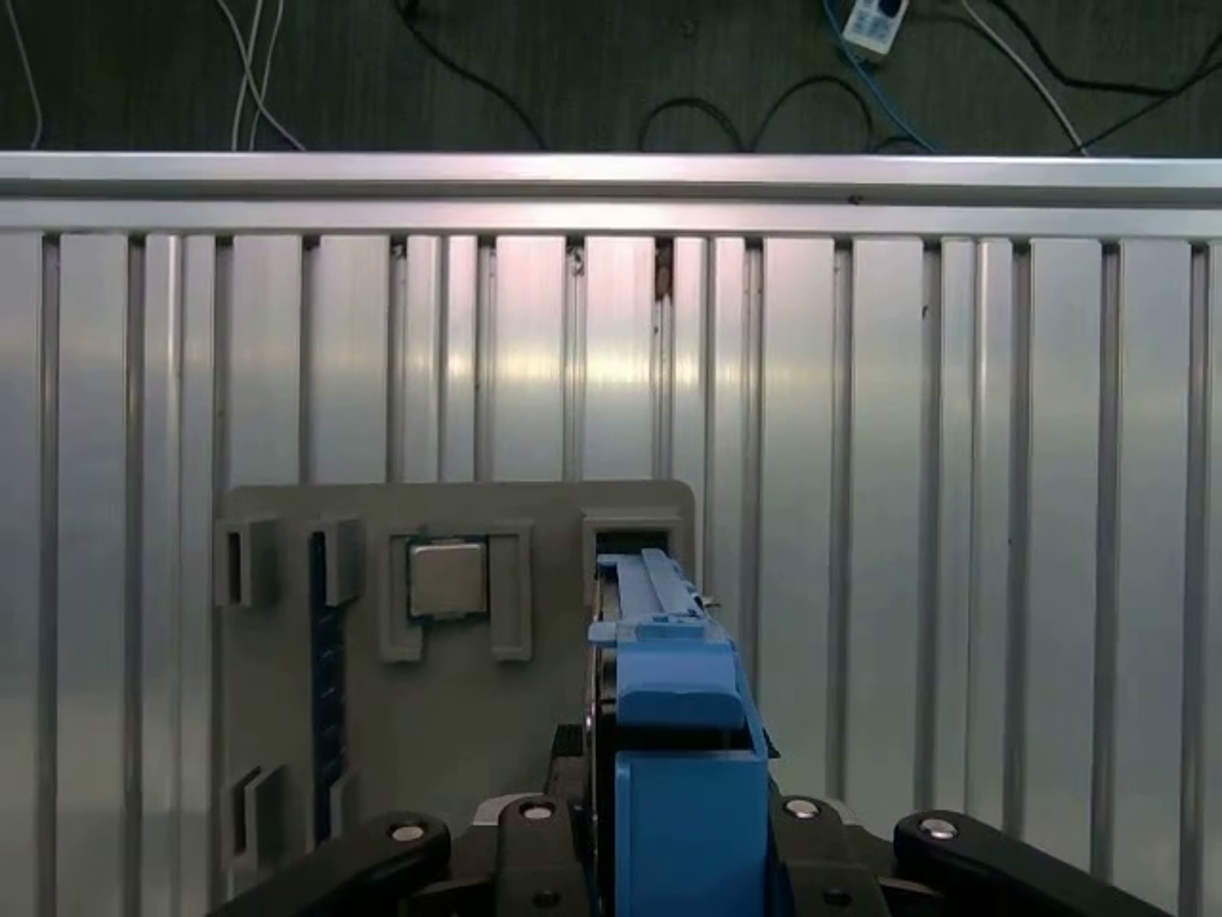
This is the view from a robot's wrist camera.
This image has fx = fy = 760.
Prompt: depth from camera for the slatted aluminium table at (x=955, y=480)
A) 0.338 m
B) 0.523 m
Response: A)

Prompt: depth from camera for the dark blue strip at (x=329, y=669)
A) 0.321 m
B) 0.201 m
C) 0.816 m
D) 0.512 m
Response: A)

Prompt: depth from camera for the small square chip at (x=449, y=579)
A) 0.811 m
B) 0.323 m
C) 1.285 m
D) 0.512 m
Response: B)

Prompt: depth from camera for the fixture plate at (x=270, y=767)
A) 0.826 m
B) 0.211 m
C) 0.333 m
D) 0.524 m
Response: C)

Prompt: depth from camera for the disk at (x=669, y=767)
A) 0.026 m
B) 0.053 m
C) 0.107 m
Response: C)

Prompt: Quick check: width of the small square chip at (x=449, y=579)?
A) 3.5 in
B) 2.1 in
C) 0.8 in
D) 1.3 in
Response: D)

